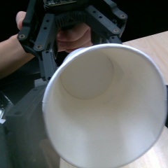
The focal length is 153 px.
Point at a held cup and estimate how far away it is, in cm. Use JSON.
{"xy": [104, 105], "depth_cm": 13.7}
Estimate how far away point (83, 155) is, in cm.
8.5
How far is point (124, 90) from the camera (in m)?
0.126
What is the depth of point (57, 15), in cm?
16.3
